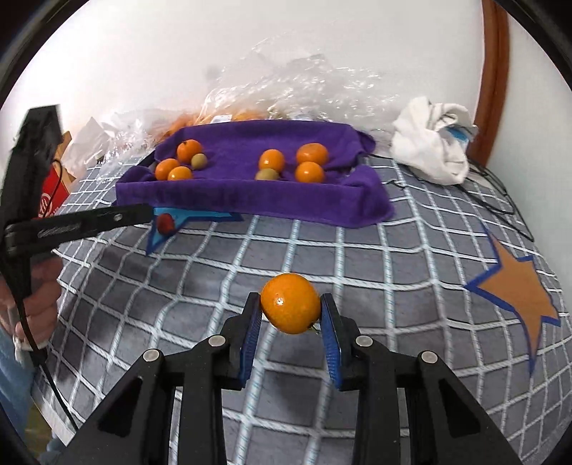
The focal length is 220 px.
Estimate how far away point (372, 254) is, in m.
0.184
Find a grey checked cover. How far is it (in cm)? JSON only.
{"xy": [398, 275], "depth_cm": 16.7}
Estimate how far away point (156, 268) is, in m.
0.182
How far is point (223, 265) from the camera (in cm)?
18.2
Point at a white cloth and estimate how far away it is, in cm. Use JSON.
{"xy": [432, 136], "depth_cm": 23.3}
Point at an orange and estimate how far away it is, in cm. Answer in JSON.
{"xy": [289, 299], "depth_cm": 10.3}
